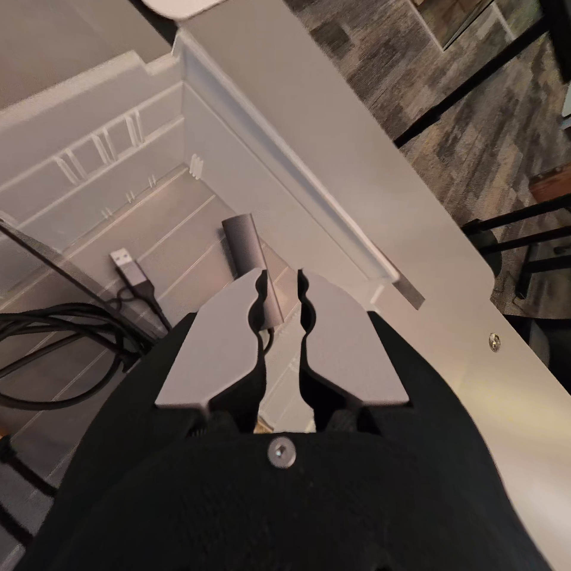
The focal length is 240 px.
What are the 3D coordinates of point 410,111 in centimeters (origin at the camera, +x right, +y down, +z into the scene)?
(81.5, -113.3, 155.9)

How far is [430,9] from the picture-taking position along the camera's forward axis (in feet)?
6.03

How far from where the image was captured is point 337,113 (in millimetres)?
319

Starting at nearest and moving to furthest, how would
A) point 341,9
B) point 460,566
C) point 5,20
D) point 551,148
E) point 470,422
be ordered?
point 460,566
point 470,422
point 5,20
point 341,9
point 551,148

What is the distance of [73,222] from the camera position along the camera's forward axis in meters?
0.17

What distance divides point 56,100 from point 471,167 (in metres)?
2.33

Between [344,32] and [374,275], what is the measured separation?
1936mm

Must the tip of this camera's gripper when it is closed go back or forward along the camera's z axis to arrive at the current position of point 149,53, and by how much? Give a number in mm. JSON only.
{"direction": "forward", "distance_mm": 86}

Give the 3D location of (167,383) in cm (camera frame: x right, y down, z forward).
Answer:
(-3.4, 2.8, 6.9)

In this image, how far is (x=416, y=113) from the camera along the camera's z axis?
1.58 metres

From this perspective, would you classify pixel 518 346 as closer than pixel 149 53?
No

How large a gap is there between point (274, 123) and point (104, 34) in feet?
0.55

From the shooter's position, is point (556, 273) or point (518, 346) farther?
point (556, 273)

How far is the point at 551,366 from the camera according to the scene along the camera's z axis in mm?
788

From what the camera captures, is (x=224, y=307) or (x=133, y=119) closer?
(x=224, y=307)

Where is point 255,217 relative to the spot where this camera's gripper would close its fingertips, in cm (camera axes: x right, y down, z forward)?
(-2.8, -6.0, 9.2)

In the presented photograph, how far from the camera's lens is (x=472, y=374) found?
40.5 cm

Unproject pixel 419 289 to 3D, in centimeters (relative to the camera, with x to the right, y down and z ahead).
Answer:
(19.2, 0.6, 34.3)

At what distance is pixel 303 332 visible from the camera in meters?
0.25

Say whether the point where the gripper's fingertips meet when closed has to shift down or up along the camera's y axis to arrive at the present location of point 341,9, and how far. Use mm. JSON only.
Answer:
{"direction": "up", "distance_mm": 1637}

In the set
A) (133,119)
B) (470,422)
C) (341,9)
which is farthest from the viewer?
(341,9)

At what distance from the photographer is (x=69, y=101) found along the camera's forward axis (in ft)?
0.38

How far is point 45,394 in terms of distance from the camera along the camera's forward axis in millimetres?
171

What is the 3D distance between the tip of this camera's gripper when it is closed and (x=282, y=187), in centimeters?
7.9

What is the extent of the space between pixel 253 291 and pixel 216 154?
0.488 ft

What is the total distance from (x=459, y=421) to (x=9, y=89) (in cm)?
34.3

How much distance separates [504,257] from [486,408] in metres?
1.90
